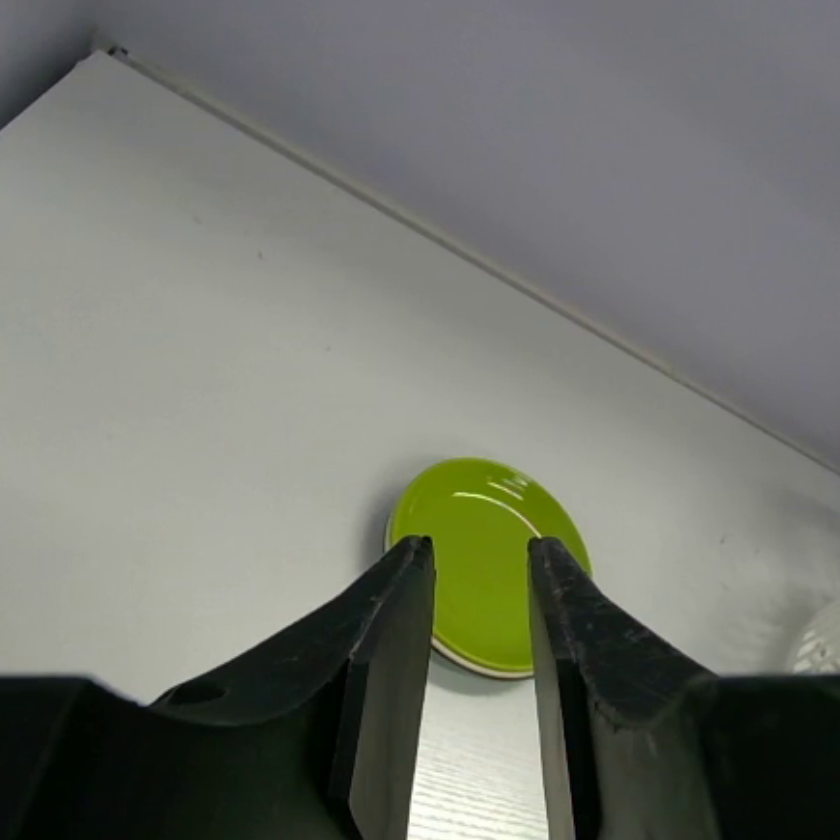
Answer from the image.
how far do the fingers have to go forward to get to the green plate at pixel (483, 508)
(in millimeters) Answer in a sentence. To be level with the green plate at pixel (483, 508), the gripper must still advance 231 millimeters.
